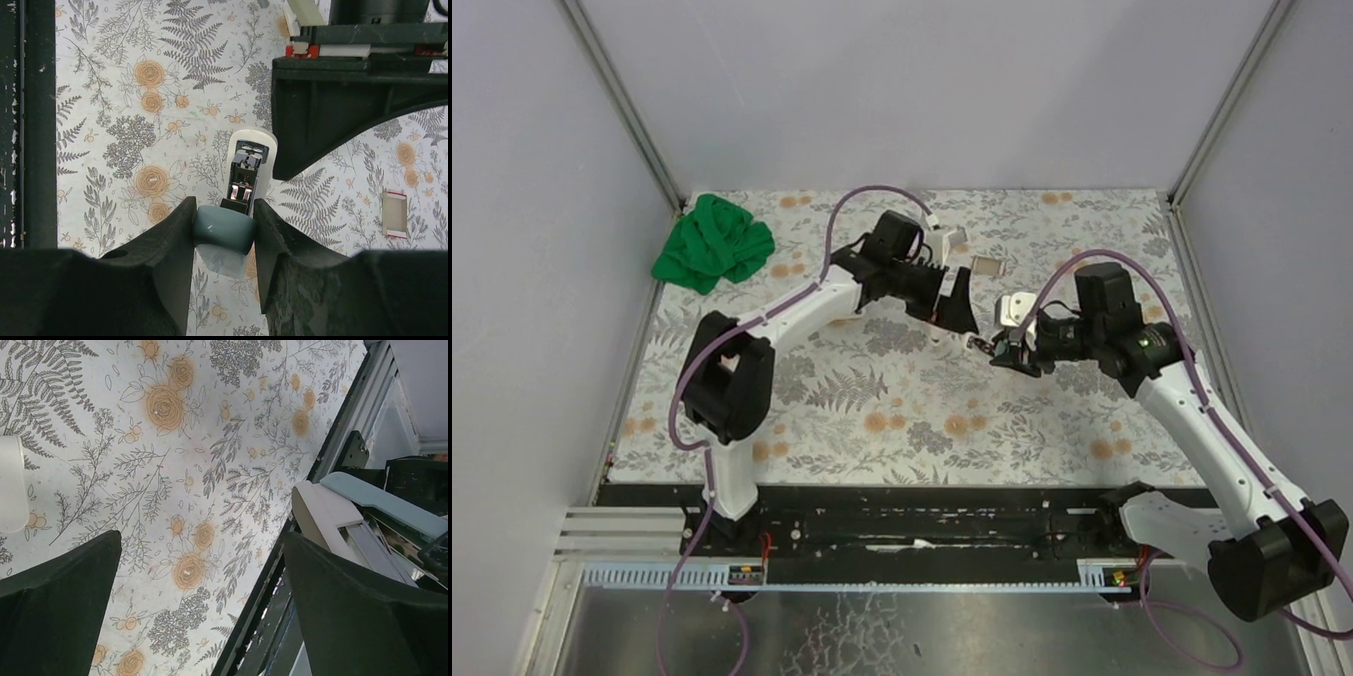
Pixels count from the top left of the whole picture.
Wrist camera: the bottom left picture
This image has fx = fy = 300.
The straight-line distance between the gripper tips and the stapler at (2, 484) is 13.1 cm.
